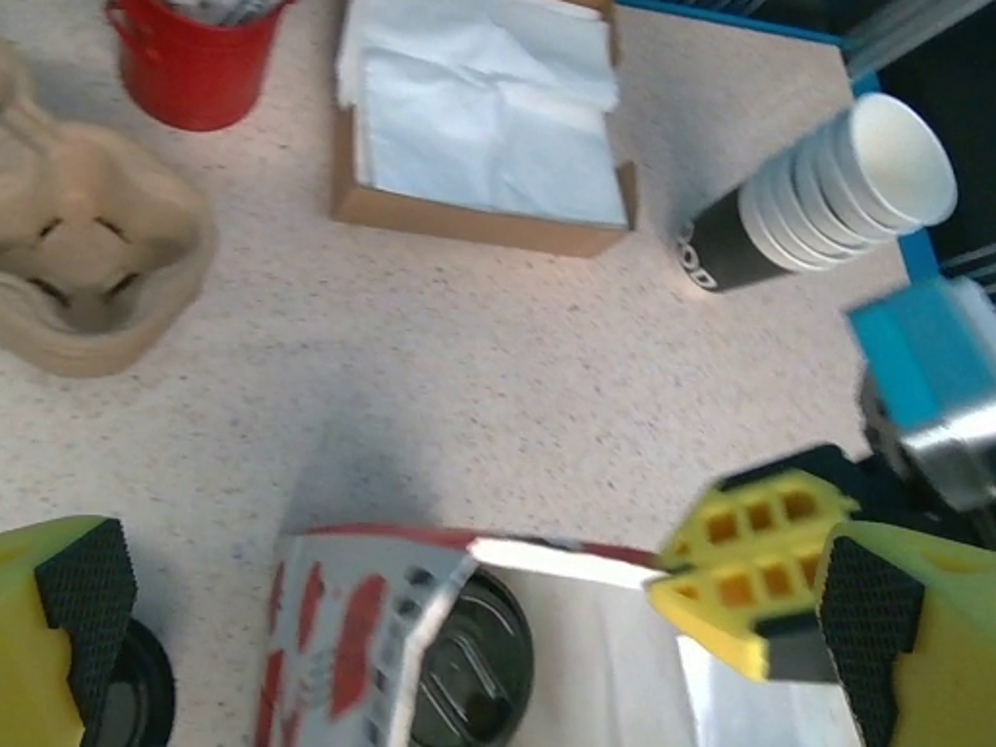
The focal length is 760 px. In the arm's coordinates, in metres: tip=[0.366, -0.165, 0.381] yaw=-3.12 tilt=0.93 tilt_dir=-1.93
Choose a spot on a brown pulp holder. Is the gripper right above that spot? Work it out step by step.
Brown pulp holder: pixel (74, 244)
Spot straight below the gripper: (175, 564)
Offset right in the picture ≈ -0.075 m
Offset up in the picture ≈ 0.153 m
Picture right, in the arm's axes = (cos(yaw), sin(yaw)) = (cos(-3.12), sin(-3.12)) = (-1.000, -0.022)
Picture up, in the arm's axes = (-sin(yaw), cos(yaw)) = (0.022, -1.000)
Move = offset right × picture right + offset up × picture up = -0.075 × (-1.000, -0.022) + 0.153 × (0.022, -1.000) = (0.078, -0.151) m
Target = tip + move = (0.366, -0.165) + (0.078, -0.151) = (0.444, -0.316) m
Length of the move = √(0.078² + (-0.151)²) = 0.170 m
Lined up (within 0.02 m)? 0.170 ≥ 0.02, so no
